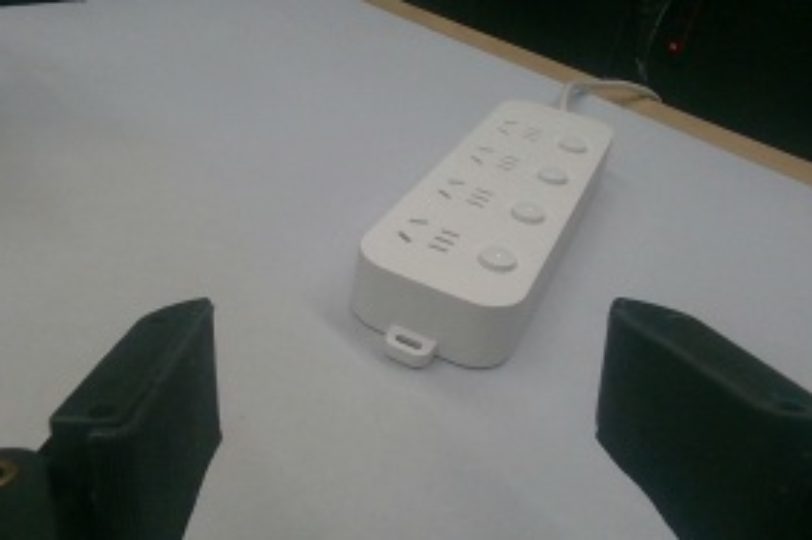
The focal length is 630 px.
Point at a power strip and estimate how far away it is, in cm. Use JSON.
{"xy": [460, 249], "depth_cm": 24.4}
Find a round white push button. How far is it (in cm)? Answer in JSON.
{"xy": [550, 174], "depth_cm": 30.0}
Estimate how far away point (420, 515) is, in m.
0.189
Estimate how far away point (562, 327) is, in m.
0.263
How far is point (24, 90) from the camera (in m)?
0.396
